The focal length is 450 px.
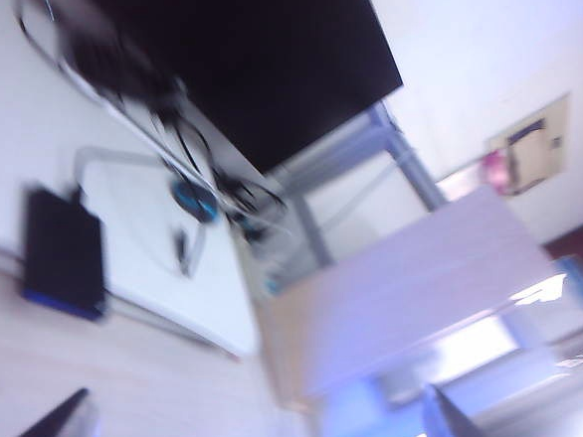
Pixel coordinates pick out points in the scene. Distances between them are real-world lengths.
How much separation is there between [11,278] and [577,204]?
73.41 inches

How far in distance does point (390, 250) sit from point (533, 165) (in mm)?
889

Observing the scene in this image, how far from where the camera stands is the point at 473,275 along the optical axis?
731mm

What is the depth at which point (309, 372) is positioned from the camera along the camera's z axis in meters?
0.782

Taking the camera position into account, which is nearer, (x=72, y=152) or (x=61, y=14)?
(x=72, y=152)

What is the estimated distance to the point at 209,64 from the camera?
69.2cm

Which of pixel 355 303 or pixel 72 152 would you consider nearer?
pixel 72 152

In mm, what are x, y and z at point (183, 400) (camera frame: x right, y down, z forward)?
(-131, 222, 556)

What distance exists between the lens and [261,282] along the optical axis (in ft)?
3.005

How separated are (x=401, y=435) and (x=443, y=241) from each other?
1.112ft

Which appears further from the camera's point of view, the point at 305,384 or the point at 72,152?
the point at 305,384

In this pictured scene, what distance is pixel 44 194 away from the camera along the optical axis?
0.413 m

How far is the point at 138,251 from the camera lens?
52.6cm

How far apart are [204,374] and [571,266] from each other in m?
1.717

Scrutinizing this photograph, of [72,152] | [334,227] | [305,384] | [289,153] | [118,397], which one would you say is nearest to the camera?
[118,397]

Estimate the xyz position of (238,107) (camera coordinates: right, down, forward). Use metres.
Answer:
(-0.090, -0.188, 0.765)

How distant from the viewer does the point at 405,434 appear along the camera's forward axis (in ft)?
2.534

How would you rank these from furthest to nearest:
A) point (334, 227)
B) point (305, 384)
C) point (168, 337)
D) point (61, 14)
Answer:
point (334, 227), point (305, 384), point (61, 14), point (168, 337)

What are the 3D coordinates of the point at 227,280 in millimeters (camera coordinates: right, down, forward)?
(-100, 97, 708)

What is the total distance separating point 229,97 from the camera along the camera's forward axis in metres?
0.746

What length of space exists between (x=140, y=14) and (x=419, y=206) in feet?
2.112

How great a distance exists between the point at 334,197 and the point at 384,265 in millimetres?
302

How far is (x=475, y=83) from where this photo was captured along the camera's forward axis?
110.3 centimetres
